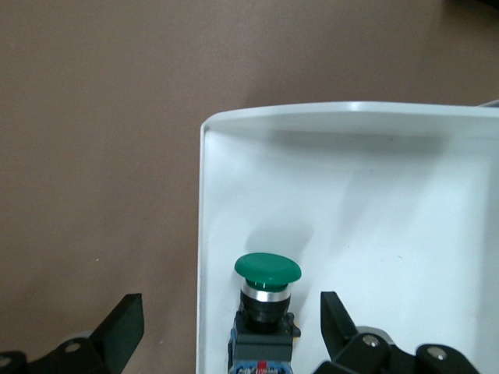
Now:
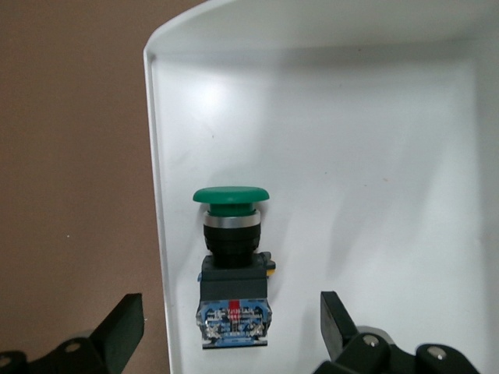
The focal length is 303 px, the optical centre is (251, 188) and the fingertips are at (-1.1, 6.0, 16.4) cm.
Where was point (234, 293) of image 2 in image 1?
[262, 356]
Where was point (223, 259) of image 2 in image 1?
[255, 324]
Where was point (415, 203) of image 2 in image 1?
[424, 278]
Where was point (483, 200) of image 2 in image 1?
[484, 282]
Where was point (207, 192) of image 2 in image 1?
[250, 267]
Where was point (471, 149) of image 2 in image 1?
[478, 236]
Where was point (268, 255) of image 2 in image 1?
[292, 316]
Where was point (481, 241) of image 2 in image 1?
[477, 317]
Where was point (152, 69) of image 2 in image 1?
[205, 140]
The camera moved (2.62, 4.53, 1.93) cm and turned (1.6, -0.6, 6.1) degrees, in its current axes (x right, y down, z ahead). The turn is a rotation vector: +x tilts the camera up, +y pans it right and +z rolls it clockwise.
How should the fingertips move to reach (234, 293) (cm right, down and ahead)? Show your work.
Match in image 1: (262, 356)
Lens distortion: small
With the camera's turn undone = (262, 356) rotated by (-1.6, 0.6, -6.1) degrees = (284, 365)
Shift in y = 365 − 293 = 72 px
Pixels from centre = 365 − 188 = 177 px
Depth = (focal length × move down − pixels from centre × move ahead) ÷ shift = (303 × 4.53 − 177 × 1.93) ÷ 72 = (1372.59 − 341.61) ÷ 72 = 1030.98 ÷ 72 = 14.3 cm
Right of the camera = (x − centre x) × depth ÷ focal length = (234 − 251) × 14.3 ÷ 303 = -0.8 cm
Down from the camera = (y − centre y) × depth ÷ focal length = (293 − 188) × 14.3 ÷ 303 = 5.0 cm
Offset = (right, down, depth) − fingertips = (-0.8, 5.0, 14.3) − (-1.1, 6.0, 16.4) = (0.3, -1.0, -2.1) cm
Would closing now pinch that exact spot? maybe
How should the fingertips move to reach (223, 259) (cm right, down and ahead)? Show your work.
Match in image 1: (255, 324)
Lens distortion: small
With the camera's turn undone = (255, 324) rotated by (-1.6, 0.6, -6.1) degrees = (273, 333)
Shift in y = 333 − 259 = 74 px
Pixels from centre = 333 − 188 = 145 px
Depth = (focal length × move down − pixels from centre × move ahead) ÷ shift = (303 × 4.53 − 145 × 1.93) ÷ 74 = (1372.59 − 279.85) ÷ 74 = 1092.74 ÷ 74 = 14.8 cm
Right of the camera = (x − centre x) × depth ÷ focal length = (223 − 251) × 14.8 ÷ 303 = -1.4 cm
Down from the camera = (y − centre y) × depth ÷ focal length = (259 − 188) × 14.8 ÷ 303 = 3.5 cm
Offset = (right, down, depth) − fingertips = (-1.4, 3.5, 14.8) − (-1.1, 6.0, 16.4) = (-0.3, -2.5, -1.6) cm
Would closing now pinch that exact spot? no
